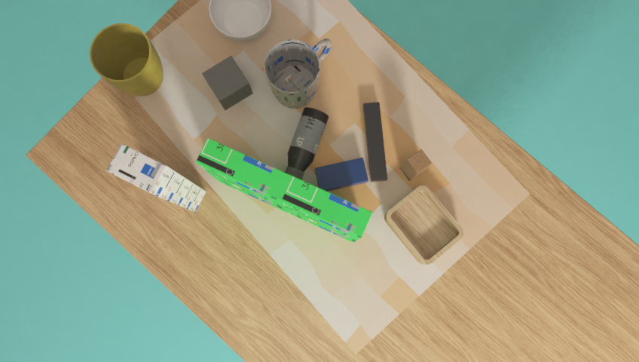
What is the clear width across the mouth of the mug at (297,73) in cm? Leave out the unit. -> 8.1
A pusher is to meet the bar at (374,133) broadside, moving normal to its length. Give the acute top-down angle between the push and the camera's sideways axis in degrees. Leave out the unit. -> 6
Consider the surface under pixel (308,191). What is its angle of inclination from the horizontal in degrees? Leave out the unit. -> 0
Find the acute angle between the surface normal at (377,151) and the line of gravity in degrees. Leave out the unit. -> 0
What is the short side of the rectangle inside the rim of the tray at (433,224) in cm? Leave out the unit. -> 7.1
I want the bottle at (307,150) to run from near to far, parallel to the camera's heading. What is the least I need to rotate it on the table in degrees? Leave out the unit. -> 18
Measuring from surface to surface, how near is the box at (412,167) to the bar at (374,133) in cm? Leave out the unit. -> 2.3
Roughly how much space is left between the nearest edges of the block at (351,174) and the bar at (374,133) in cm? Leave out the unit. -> 0.5
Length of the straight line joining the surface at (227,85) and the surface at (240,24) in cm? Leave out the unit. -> 13.2
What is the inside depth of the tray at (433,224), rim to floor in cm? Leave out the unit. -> 2.1
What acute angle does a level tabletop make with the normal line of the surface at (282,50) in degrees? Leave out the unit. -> 1
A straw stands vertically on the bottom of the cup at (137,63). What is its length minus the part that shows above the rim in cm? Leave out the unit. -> 10.8
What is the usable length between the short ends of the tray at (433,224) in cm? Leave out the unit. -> 9.2
